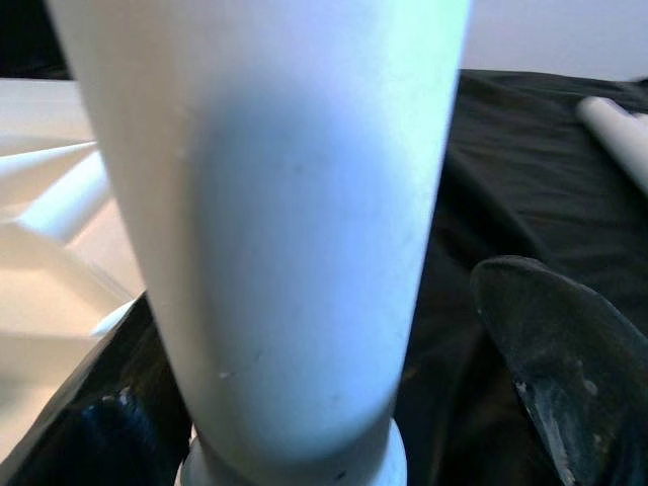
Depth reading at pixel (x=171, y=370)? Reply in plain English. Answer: Roughly 63 millimeters.
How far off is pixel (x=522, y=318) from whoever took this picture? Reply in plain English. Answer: Around 79 millimeters.
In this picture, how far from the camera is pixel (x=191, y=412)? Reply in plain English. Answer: That's 66 millimeters.
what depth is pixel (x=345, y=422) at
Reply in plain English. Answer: It's roughly 59 millimeters from the lens.
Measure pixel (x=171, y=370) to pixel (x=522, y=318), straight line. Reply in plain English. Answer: Estimated: 64 millimeters.
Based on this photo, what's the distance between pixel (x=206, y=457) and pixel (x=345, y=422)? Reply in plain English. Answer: The distance is about 26 millimeters.
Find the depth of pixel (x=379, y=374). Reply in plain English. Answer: About 62 millimeters from the camera.
